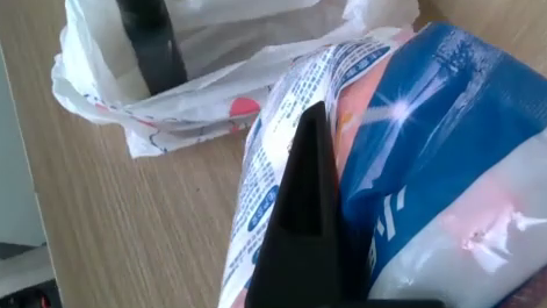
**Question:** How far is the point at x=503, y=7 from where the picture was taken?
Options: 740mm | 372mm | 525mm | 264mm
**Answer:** 372mm

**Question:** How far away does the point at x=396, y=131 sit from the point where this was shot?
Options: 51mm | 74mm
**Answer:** 74mm

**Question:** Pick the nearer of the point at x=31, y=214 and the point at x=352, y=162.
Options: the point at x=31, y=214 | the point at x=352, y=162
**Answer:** the point at x=352, y=162

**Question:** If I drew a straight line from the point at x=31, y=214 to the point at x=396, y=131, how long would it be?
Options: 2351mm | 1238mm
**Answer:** 1238mm

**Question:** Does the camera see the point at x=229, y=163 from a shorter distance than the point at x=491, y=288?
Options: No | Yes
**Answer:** No

